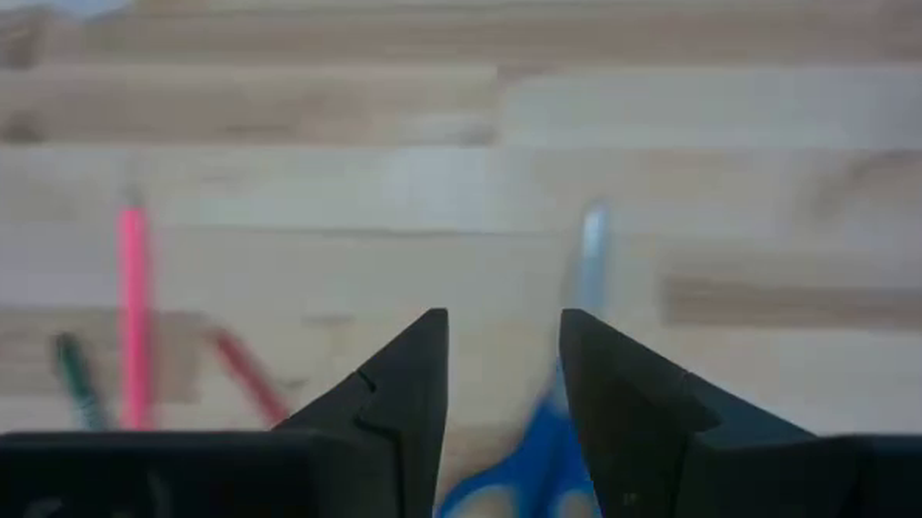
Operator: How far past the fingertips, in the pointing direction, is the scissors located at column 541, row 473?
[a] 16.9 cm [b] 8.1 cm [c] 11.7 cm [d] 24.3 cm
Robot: b
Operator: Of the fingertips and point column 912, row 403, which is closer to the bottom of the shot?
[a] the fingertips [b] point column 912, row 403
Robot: b
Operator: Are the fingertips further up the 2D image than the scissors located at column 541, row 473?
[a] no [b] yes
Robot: b
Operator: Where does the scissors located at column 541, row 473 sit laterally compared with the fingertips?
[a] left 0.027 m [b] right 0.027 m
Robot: b
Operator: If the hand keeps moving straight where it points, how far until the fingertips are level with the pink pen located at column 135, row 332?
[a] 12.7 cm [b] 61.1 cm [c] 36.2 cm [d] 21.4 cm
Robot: a
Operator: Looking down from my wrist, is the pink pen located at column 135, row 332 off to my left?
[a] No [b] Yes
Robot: b
